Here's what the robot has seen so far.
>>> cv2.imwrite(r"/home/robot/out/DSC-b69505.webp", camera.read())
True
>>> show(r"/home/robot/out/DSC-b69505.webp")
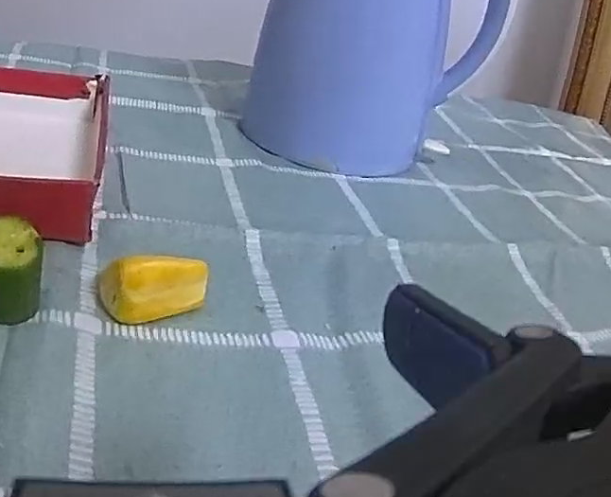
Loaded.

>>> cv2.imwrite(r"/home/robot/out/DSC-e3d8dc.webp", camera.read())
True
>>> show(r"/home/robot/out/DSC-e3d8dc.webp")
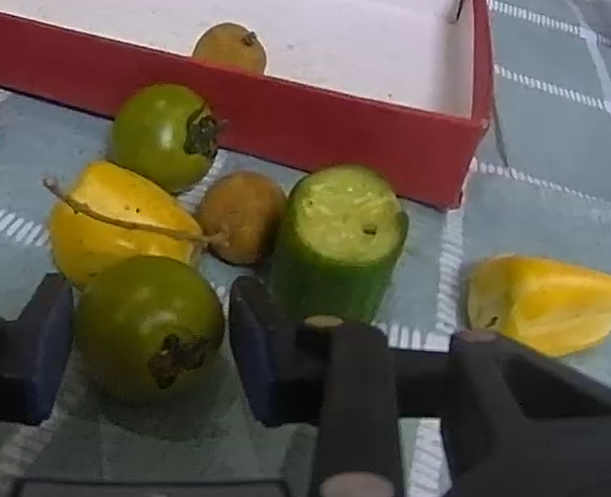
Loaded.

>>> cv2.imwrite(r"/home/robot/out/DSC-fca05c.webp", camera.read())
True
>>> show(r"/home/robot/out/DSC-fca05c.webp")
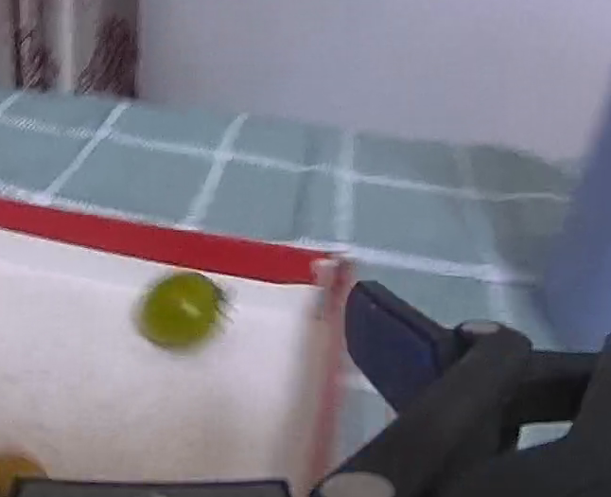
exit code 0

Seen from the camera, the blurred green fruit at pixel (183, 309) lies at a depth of 30 cm.
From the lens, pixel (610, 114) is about 33 cm away.
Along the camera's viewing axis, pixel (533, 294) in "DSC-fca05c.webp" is 39 cm out.
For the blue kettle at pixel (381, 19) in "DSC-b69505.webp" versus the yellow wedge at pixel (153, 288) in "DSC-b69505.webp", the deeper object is the blue kettle.
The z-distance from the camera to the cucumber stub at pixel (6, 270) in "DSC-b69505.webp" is 27 cm.
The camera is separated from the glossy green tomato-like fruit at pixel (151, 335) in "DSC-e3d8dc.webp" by 15 cm.
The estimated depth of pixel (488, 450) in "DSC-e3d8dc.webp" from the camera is 8 cm.
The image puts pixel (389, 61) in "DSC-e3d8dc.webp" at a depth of 33 cm.
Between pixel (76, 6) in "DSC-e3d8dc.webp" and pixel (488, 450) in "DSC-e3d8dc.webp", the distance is 31 cm.
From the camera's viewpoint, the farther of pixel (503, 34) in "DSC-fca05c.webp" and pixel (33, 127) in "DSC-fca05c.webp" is pixel (503, 34) in "DSC-fca05c.webp".
